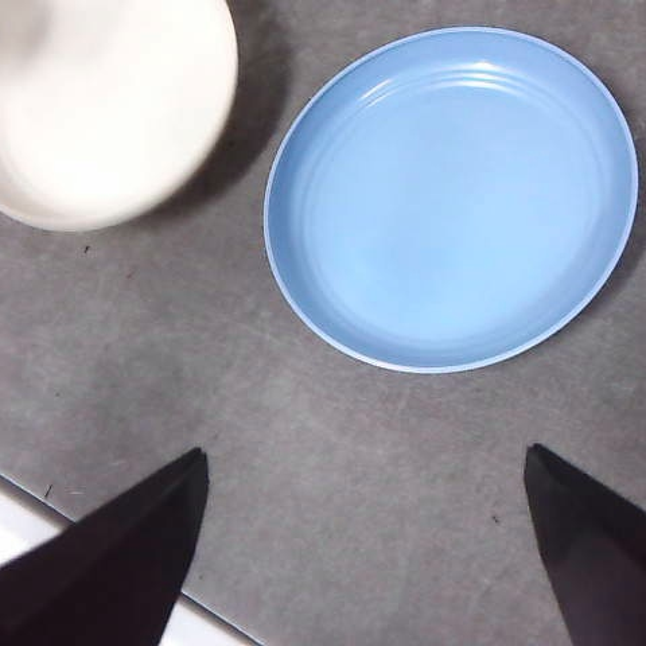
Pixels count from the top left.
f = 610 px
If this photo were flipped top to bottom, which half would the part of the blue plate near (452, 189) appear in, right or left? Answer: Right.
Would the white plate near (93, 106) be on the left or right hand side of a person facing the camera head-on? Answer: Right.
